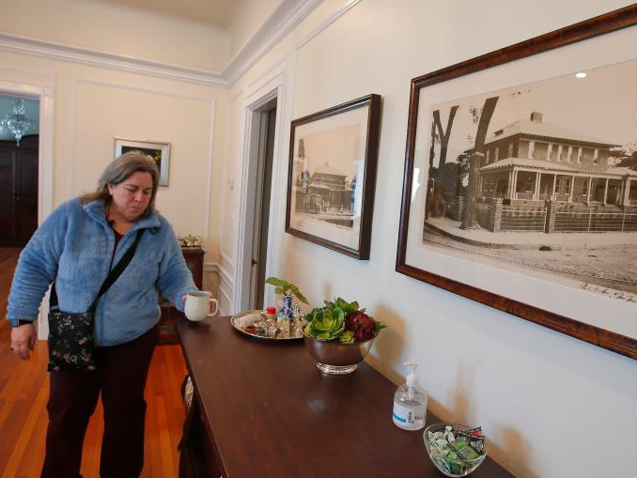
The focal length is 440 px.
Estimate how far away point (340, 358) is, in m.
1.388
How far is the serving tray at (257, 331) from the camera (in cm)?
182.0
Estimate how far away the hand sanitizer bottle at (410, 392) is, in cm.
112.8
